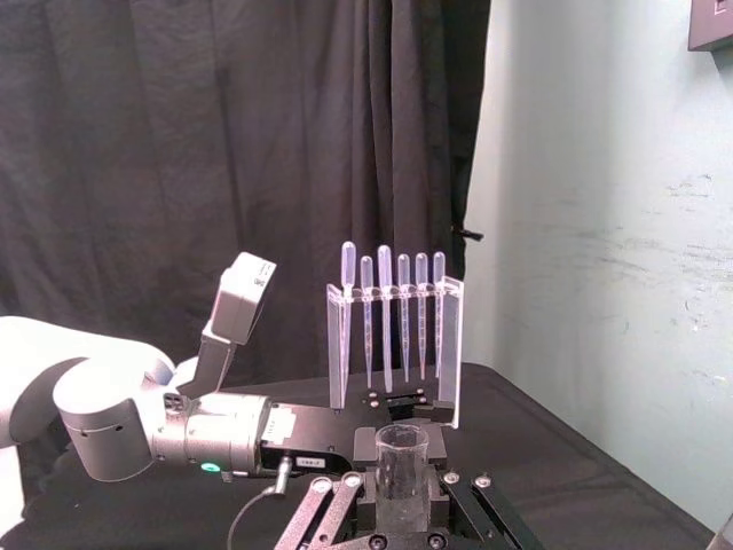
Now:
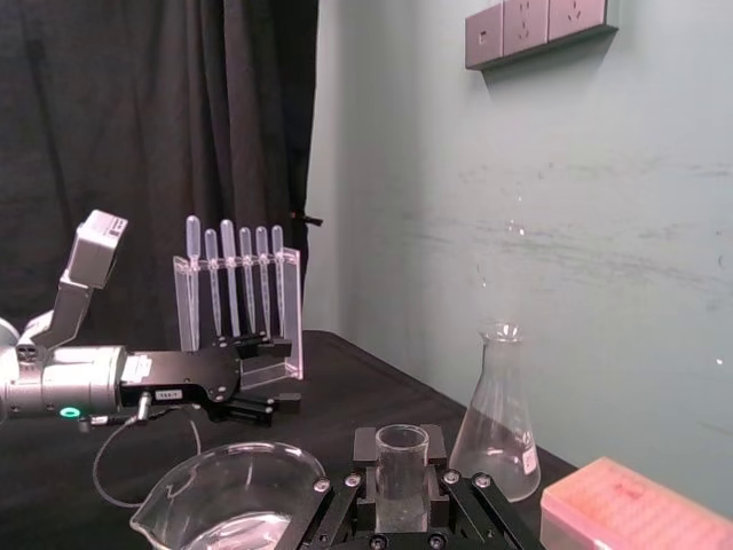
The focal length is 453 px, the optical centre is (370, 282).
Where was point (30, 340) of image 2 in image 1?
[176, 390]
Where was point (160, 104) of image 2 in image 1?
[326, 118]
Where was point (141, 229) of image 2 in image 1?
[302, 241]
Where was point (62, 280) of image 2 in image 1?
[204, 333]
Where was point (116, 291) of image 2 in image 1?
[277, 299]
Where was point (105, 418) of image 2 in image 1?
[246, 473]
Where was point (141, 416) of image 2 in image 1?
[279, 489]
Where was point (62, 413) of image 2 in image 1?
[203, 467]
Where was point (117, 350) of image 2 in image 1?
[262, 400]
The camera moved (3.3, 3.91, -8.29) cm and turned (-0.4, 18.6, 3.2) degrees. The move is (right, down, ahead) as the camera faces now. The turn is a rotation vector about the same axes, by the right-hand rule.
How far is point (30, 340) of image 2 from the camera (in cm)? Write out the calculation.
Same point in image 1: (176, 390)
Lens distortion: small
Corrected for the turn = (176, 390) rotated by (0.4, -18.6, -3.2) degrees = (-25, 429)
Disparity in y = 429 − 340 = 89 px
Pixels from centre = 429 − 282 = 147 px
Depth = (focal length × move down − pixels from centre × move ahead) ÷ disparity = (453 × 3.91 − 147 × (-8.29)) ÷ 89 = (1771.23 − (-1218.63)) ÷ 89 = 2989.86 ÷ 89 = 33.6 cm
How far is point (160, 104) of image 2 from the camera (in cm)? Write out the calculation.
Same point in image 1: (326, 118)
Lens distortion: small
Corrected for the turn = (326, 118) rotated by (0.4, -18.6, -3.2) degrees = (156, 106)
Disparity in x = 156 − 160 = -4 px, too small to triangulate
Depth ≈ 107.4 cm
